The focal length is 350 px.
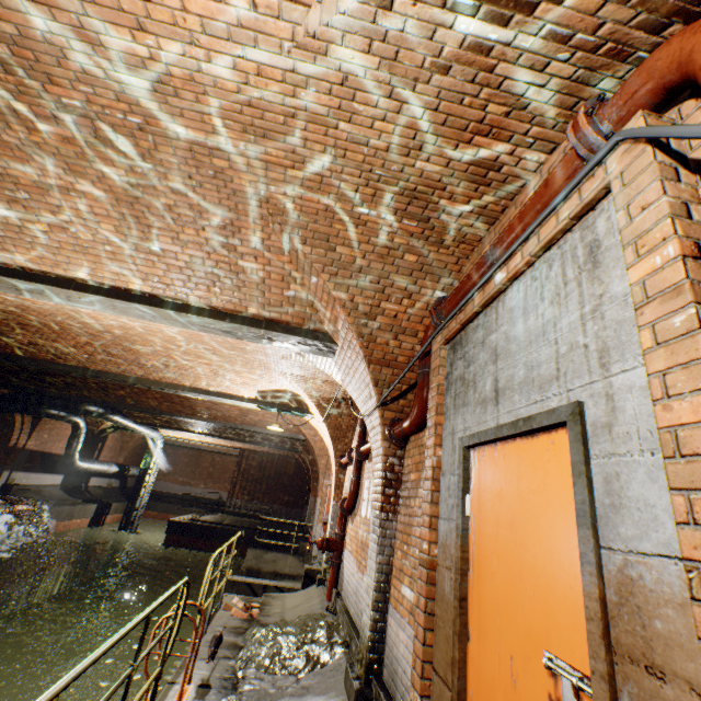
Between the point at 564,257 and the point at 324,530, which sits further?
the point at 324,530

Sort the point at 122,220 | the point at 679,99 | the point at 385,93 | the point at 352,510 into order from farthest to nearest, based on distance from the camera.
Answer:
the point at 352,510
the point at 122,220
the point at 385,93
the point at 679,99

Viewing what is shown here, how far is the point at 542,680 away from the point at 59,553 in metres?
24.0

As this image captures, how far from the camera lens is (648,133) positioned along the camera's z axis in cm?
138

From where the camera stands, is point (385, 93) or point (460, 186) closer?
point (385, 93)

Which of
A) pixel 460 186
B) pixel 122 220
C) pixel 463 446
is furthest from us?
pixel 122 220

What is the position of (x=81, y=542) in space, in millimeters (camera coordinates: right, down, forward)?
(-14924, 10669, 19453)

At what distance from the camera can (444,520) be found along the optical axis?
9.14 feet

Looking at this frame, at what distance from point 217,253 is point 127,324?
3881 mm

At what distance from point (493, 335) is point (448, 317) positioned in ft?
2.14

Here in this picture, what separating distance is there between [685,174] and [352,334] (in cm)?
325

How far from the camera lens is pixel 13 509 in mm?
14656

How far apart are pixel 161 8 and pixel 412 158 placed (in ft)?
5.74

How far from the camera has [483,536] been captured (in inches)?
88.4

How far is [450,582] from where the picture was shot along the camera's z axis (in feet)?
8.18

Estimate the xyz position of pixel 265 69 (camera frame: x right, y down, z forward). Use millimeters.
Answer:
(-537, -1777, 2217)

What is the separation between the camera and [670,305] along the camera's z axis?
1218 millimetres

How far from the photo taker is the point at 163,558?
59.7 ft

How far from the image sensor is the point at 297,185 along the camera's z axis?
3078 millimetres

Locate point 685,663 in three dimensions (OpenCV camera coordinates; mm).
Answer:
(994, 929, 1041)

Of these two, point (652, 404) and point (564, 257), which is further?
point (564, 257)

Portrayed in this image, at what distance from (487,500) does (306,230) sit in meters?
2.83

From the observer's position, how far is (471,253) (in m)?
3.53
